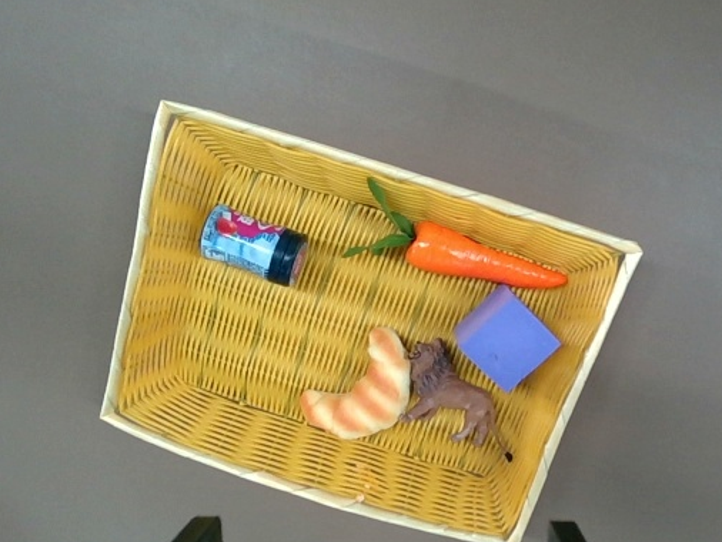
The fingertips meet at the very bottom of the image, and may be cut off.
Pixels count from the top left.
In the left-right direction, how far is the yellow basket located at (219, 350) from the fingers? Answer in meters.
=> From here, 0.184 metres to the left.
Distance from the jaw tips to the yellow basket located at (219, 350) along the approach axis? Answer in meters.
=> Something like 0.365 metres.
